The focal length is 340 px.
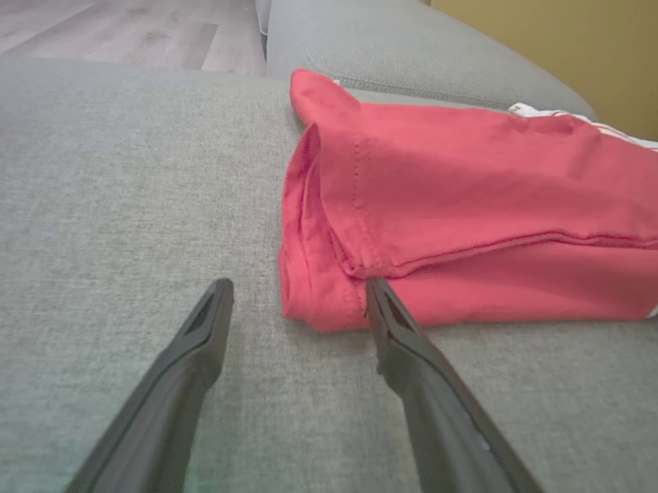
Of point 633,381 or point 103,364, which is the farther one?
point 633,381

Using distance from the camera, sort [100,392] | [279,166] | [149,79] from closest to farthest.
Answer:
[100,392] < [279,166] < [149,79]

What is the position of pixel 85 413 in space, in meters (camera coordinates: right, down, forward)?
(-0.064, 0.044, 0.079)

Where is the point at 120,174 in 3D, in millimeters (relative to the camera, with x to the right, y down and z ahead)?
(-95, -33, 145)

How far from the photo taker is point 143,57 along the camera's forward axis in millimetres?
1283

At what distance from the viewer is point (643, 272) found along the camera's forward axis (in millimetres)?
133

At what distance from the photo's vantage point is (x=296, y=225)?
0.412 ft

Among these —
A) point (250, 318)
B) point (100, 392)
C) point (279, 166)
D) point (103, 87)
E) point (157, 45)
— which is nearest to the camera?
point (100, 392)

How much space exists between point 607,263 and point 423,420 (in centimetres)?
10.9

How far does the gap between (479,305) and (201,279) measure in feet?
0.32

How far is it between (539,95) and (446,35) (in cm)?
21.8

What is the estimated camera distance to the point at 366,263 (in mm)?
116

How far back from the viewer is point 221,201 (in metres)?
0.15

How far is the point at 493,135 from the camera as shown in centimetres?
25.2

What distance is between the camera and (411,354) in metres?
0.08

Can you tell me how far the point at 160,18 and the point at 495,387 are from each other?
228.4cm

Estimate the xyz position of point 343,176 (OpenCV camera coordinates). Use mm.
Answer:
(5, -25, 124)

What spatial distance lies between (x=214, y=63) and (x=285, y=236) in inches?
60.89

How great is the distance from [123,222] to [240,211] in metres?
0.05

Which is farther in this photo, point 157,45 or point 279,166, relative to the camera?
point 157,45

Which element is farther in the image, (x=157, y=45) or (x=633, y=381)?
(x=157, y=45)

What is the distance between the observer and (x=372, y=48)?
542 mm

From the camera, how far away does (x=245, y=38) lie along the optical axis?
1.75 meters
